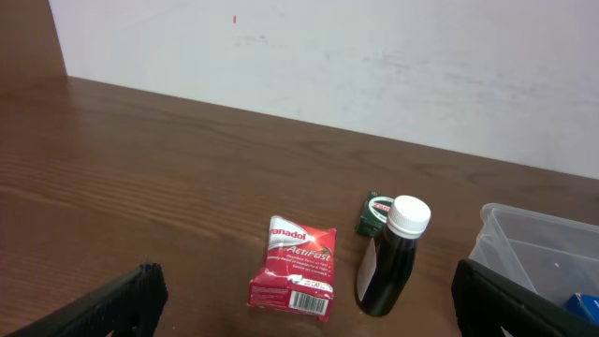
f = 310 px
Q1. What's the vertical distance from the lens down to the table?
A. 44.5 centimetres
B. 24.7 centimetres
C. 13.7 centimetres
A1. B.

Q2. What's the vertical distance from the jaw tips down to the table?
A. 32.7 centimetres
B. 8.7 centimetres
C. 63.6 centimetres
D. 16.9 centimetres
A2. D.

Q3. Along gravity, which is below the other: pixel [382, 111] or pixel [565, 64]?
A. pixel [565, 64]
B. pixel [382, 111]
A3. B.

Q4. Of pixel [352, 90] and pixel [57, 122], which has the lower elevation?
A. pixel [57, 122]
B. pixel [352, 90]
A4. A.

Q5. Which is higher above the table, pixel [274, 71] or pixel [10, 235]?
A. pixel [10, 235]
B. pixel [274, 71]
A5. B.

